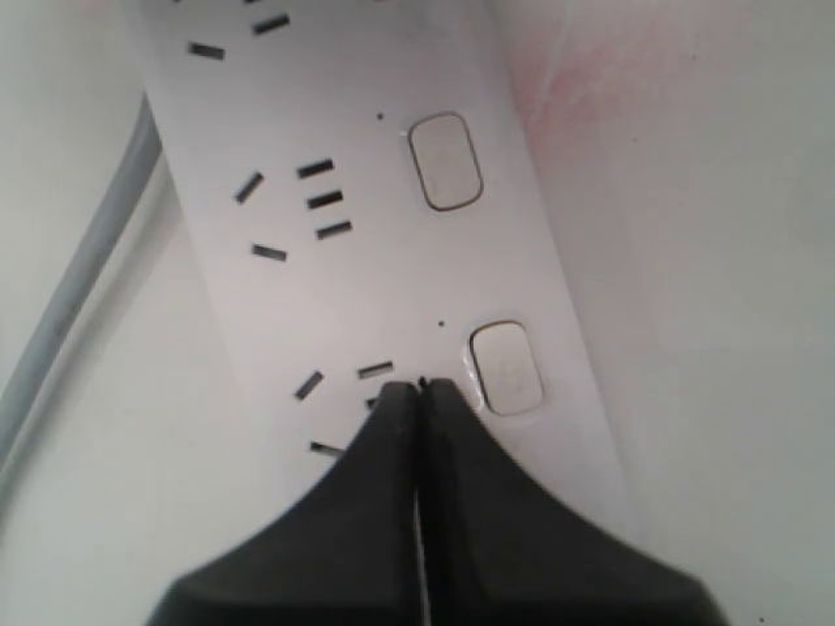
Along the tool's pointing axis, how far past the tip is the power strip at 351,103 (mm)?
Along the gripper's pointing direction, the power strip at 351,103 lies ahead of the fingertips by 18 millimetres.
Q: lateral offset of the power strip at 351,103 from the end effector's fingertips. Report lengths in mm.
Laterally, the power strip at 351,103 lies away from the gripper tips by 13 millimetres to the left.
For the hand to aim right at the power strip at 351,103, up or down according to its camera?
Aiming the end effector at the power strip at 351,103 requires, in the camera image, a move up.
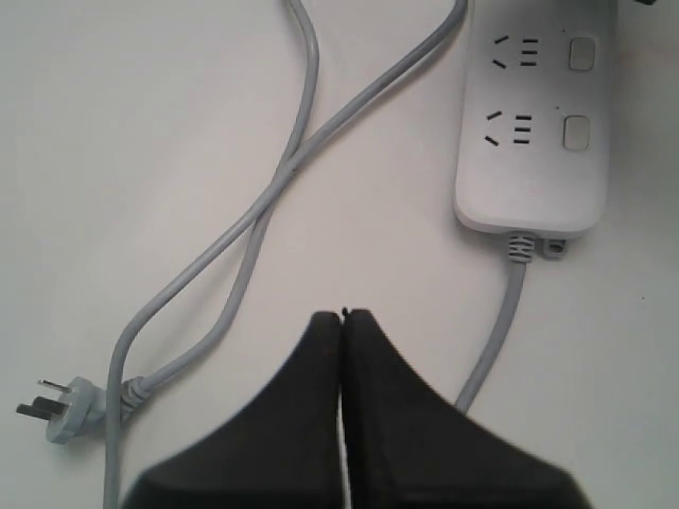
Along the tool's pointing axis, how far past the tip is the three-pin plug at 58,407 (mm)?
Along the gripper's pointing direction, the three-pin plug at 58,407 lies ahead of the fingertips by 136 millimetres.
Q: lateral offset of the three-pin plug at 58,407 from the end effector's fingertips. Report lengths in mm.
Laterally, the three-pin plug at 58,407 lies away from the gripper tips by 155 millimetres to the left.
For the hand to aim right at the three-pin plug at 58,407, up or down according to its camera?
Aiming the end effector at the three-pin plug at 58,407 requires, in the camera image, a move down.
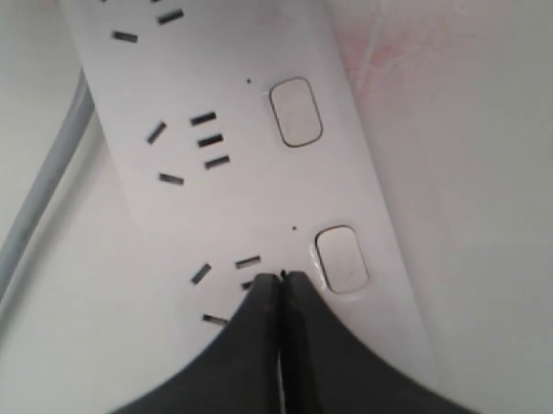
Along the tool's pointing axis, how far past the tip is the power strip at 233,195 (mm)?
Along the gripper's pointing direction, the power strip at 233,195 lies ahead of the fingertips by 11 millimetres.
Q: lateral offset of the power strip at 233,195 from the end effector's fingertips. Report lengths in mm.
Laterally, the power strip at 233,195 lies away from the gripper tips by 13 millimetres to the left.
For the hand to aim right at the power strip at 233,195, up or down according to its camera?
Aiming the end effector at the power strip at 233,195 requires, in the camera image, a move up.
